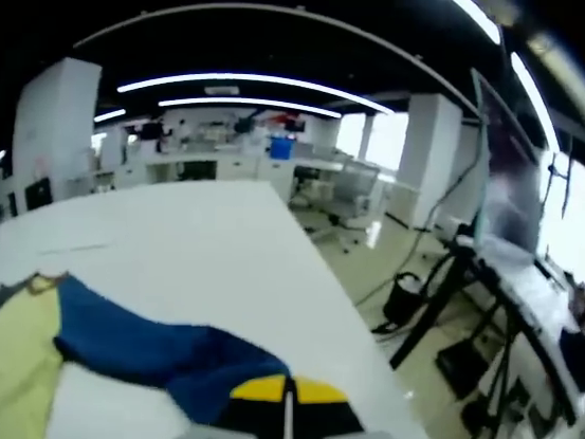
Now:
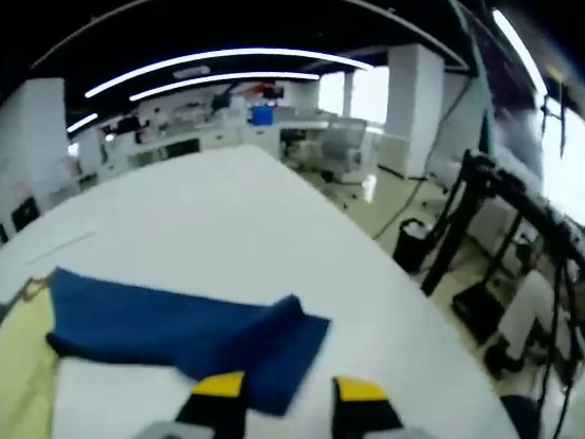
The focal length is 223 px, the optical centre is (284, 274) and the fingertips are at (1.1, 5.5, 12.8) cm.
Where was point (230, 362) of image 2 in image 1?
[215, 396]
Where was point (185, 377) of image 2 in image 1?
[174, 402]
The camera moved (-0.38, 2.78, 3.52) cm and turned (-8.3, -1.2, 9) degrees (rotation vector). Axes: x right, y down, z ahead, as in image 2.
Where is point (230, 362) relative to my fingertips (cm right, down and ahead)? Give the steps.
In image 1: (215, 396)
Lens distortion: too large to triangulate
Depth by eye ≈ 13.6 cm
Right of the camera ≈ -3.6 cm
Down from the camera ≈ 5.8 cm
Offset = (right, down, depth) − fingertips = (-3.6, 5.8, 13.6) − (1.1, 5.5, 12.8) = (-4.7, 0.3, 0.8) cm
Would the fingertips close on that exact spot? maybe
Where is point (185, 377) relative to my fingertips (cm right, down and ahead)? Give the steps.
In image 1: (174, 402)
Lens distortion: too large to triangulate
Depth by eye ≈ 14.0 cm
Right of the camera ≈ -7.2 cm
Down from the camera ≈ 7.5 cm
Offset = (right, down, depth) − fingertips = (-7.2, 7.5, 14.0) − (1.1, 5.5, 12.8) = (-8.3, 2.0, 1.2) cm
Would the fingertips close on that exact spot? no
